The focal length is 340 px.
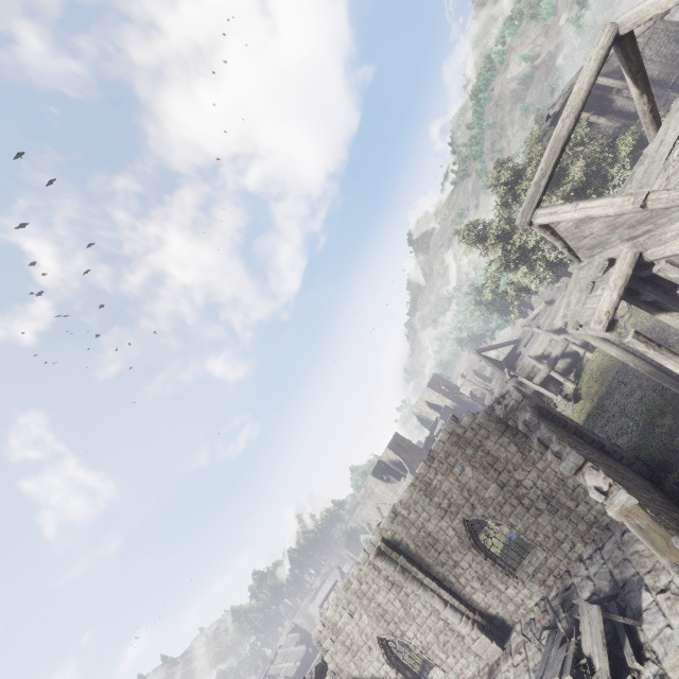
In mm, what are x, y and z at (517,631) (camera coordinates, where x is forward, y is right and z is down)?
(14695, 7692, 12652)

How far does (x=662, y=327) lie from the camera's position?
17.2 meters

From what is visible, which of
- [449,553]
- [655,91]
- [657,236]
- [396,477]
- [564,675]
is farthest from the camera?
[396,477]

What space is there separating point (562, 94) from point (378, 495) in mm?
50433

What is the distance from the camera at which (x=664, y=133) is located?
6.70 metres

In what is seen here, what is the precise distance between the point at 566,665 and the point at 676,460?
25.9ft

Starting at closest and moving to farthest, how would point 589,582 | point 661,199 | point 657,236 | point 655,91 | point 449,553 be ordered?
point 661,199 < point 657,236 < point 589,582 < point 449,553 < point 655,91

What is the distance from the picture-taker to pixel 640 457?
46.4ft

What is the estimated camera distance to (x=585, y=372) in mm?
22219

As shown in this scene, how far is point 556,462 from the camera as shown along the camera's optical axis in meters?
11.5

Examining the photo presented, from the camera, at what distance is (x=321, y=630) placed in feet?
61.3

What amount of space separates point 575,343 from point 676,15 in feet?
194

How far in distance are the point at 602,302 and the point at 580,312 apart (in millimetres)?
2028

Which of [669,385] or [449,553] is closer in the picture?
[669,385]

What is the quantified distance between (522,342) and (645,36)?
75.5 ft

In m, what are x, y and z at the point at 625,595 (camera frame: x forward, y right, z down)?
(10.91, 9.19, 8.24)

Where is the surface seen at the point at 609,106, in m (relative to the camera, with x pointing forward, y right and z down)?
(24.80, 19.72, -17.01)

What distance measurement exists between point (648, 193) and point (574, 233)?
3484mm

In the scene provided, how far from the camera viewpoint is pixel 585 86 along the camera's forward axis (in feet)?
29.4

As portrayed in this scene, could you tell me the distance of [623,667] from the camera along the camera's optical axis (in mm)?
9656

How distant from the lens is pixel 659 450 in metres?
12.8

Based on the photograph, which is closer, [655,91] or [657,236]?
[657,236]
